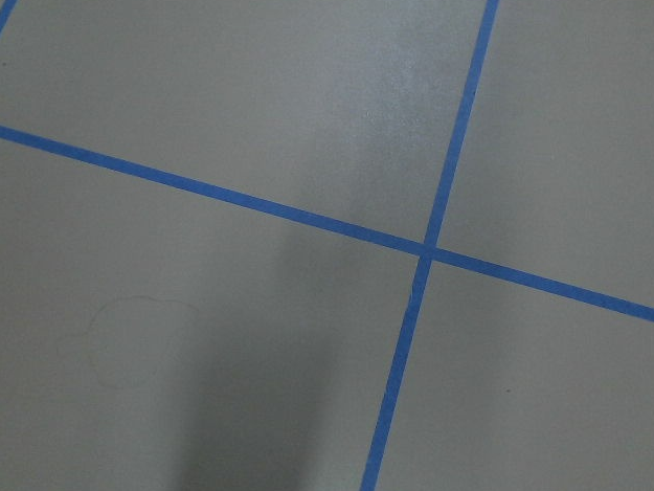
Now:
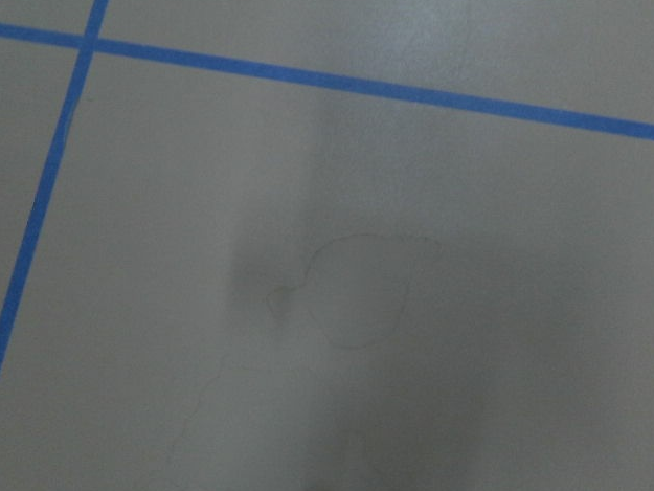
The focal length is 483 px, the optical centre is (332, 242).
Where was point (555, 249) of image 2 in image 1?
[288, 323]
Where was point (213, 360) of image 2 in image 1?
[5, 387]
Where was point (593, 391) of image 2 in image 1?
[300, 439]
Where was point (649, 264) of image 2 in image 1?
[359, 342]
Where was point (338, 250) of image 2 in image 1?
[120, 308]
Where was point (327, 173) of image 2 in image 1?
[121, 245]
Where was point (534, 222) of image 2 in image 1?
[276, 300]
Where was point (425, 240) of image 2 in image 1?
[189, 306]
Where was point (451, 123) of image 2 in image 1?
[225, 215]
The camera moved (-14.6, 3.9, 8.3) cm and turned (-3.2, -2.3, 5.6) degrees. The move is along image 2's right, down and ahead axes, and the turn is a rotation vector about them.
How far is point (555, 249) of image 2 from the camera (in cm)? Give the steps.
Match in image 1: (288, 323)
Lens distortion: small
With the camera's turn undone = (288, 323) rotated by (3.2, 2.3, -5.6) degrees = (314, 298)
Disparity in x = 314 − 555 = -241 px
Pixels from centre = 314 − 332 = -18 px
Depth = (focal length × move right − pixels from centre × move ahead) ÷ disparity = (483 × (-14.6) − (-18) × 8.3) ÷ (-241) = (-7051.8 − (-149.4)) ÷ (-241) = -6902.4 ÷ (-241) = 28.6 cm
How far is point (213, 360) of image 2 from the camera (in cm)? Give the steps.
Match in image 1: (5, 387)
Lens distortion: small
With the camera's turn undone = (5, 387) rotated by (3.2, 2.3, -5.6) degrees = (51, 384)
Disparity in x = 51 − 213 = -162 px
Pixels from centre = 51 − 332 = -281 px
Depth = (focal length × move right − pixels from centre × move ahead) ÷ disparity = (483 × (-14.6) − (-281) × 8.3) ÷ (-162) = (-7051.8 − (-2332.3)) ÷ (-162) = -4719.5 ÷ (-162) = 29.1 cm
